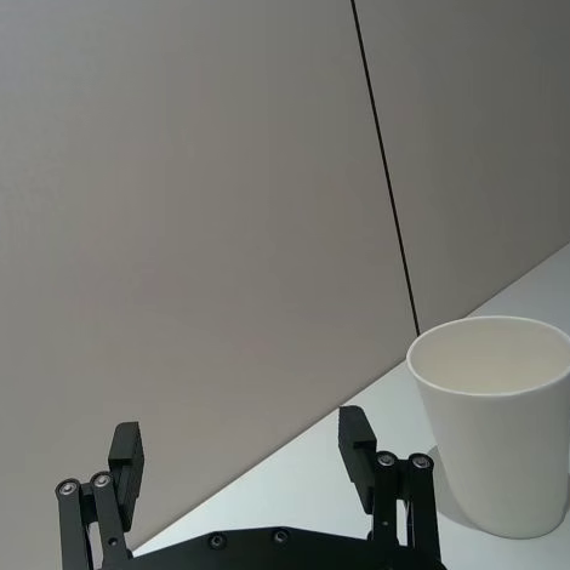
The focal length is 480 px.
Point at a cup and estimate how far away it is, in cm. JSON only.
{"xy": [497, 425], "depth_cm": 24.7}
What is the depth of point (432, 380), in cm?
30.5
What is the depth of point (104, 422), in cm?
34.1
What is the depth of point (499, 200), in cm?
56.4
